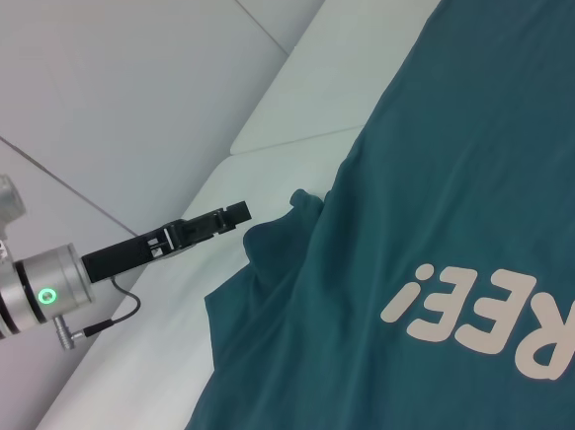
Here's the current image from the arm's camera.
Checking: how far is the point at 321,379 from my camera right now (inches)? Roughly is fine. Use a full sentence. The camera sees the point at 321,379 at a depth of 16 in.
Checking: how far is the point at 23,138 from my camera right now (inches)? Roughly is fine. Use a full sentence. The camera sees the point at 23,138 at a depth of 32 in.
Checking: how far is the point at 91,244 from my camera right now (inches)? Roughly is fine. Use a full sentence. The camera sees the point at 91,244 at a depth of 34 in.
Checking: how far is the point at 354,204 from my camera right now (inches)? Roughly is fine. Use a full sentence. The camera sees the point at 354,204 at a depth of 21 in.
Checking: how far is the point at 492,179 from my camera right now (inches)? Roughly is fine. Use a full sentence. The camera sees the point at 492,179 at a depth of 17 in.
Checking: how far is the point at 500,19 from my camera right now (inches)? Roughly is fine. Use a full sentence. The camera sees the point at 500,19 at a depth of 22 in.
